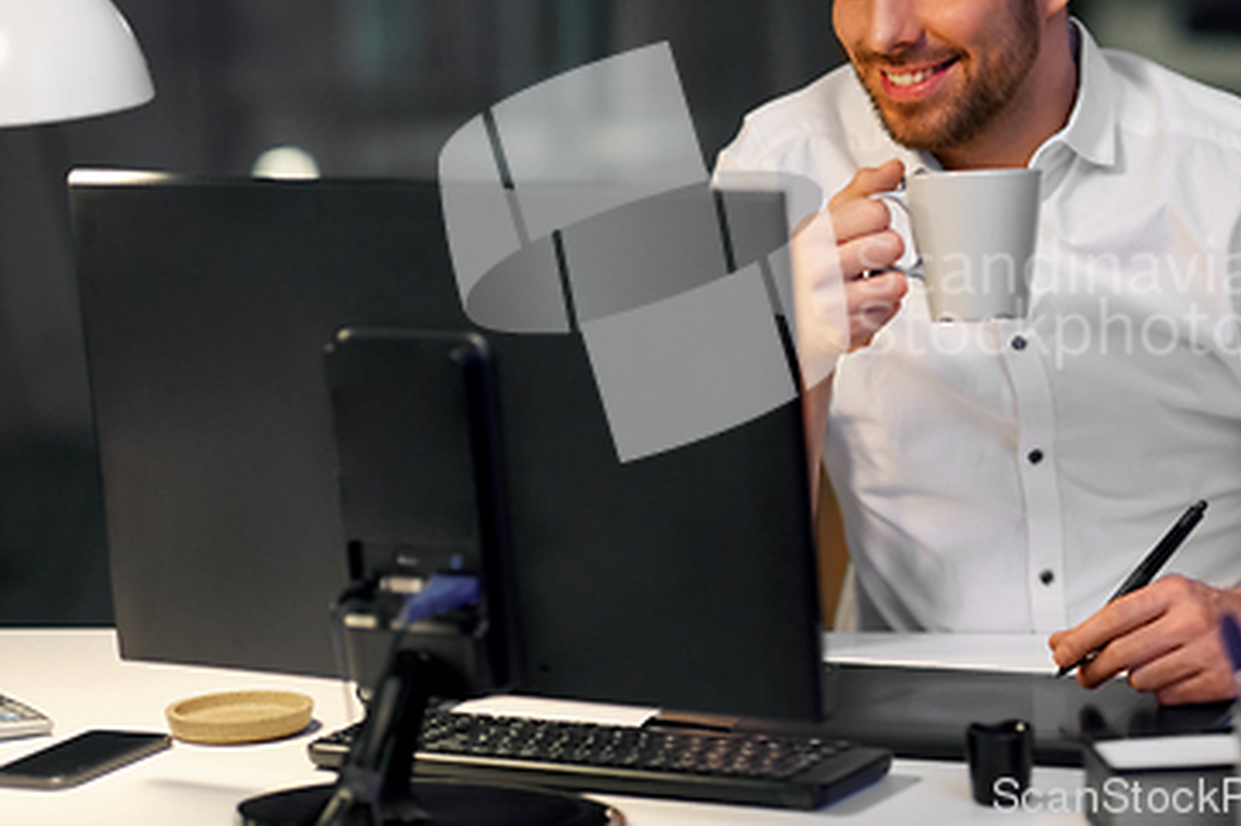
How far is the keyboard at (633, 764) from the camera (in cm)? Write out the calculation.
Edges: (315, 739), (875, 783)
True span ≈ 31.7 cm
Span in the image = √((875 − 315)² + (783 − 739)²) = 562 px
Focal length ≈ 3930 px
Depth = focal length × true span ÷ span in the image = 3930 × 31.7 ÷ 562 = 221.7 cm
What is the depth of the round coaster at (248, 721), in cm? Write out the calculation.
Edges: (167, 723), (313, 710)
True span ≈ 8.6 cm
Span in the image = √((313 − 167)² + (723 − 710)²) = 147 px
Depth = focal length × true span ÷ span in the image = 3930 × 8.6 ÷ 147 = 229.9 cm
